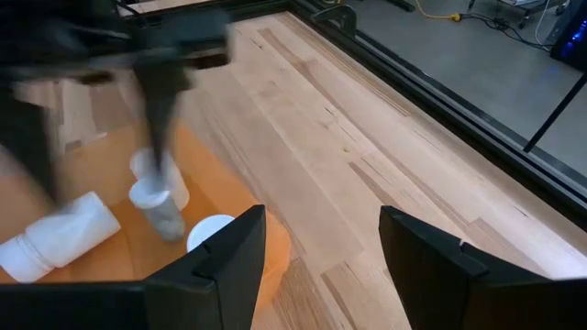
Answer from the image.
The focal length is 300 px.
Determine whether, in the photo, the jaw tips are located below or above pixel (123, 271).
Above.
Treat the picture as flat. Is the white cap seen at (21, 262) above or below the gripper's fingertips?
Below.
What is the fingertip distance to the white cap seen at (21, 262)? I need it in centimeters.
About 23 centimeters.
